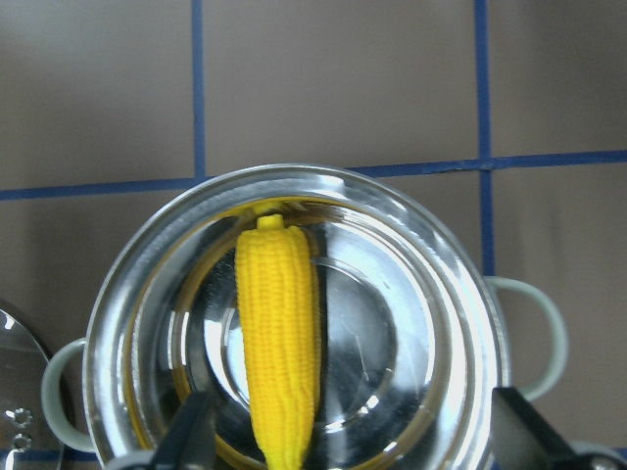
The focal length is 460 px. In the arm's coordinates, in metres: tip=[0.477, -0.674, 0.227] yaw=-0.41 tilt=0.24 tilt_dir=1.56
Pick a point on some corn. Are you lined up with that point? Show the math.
Corn: at (275, 274)
Spot straight below the gripper: (357, 339)
Gap right in the image ≈ -0.050 m
Gap up in the image ≈ 0.049 m
Image right, in the arm's axes = (cos(yaw), sin(yaw)) = (cos(-0.41), sin(-0.41)) = (0.917, -0.399)
Image up, in the arm's axes = (-sin(yaw), cos(yaw)) = (0.399, 0.917)
Move = gap right × image right + gap up × image up = -0.050 × (0.917, -0.399) + 0.049 × (0.399, 0.917) = (-0.026, 0.065) m
Goal = tip + move = (0.477, -0.674) + (-0.026, 0.065) = (0.451, -0.609) m
Length of the move = √((-0.026)² + 0.065²) = 0.070 m
Lined up (within 0.02 m)? 0.070 ≥ 0.02, so no
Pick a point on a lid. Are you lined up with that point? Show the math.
Lid: at (414, 361)
Spot straight below the gripper: (357, 339)
Gap right in the image ≈ 0.041 m
Gap up in the image ≈ -0.014 m
Image right, in the arm's axes = (cos(yaw), sin(yaw)) = (cos(-0.41), sin(-0.41)) = (0.917, -0.399)
Image up, in the arm's axes = (-sin(yaw), cos(yaw)) = (0.399, 0.917)
Move = gap right × image right + gap up × image up = 0.041 × (0.917, -0.399) + (-0.014) × (0.399, 0.917) = (0.032, -0.029) m
Goal = tip + move = (0.477, -0.674) + (0.032, -0.029) = (0.509, -0.703) m
Length of the move = √(0.032² + (-0.029)²) = 0.043 m
Lined up (within 0.02 m)? 0.043 ≥ 0.02, so no
